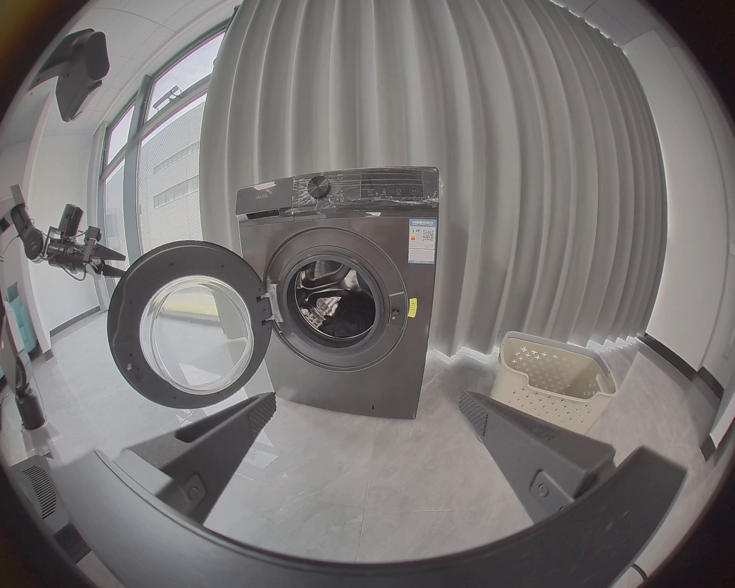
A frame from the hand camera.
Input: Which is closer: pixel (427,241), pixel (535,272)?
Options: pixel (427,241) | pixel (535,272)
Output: pixel (427,241)
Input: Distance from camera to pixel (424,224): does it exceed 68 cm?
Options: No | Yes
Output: No
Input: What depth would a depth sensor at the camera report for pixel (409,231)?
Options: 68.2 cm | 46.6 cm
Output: 46.6 cm
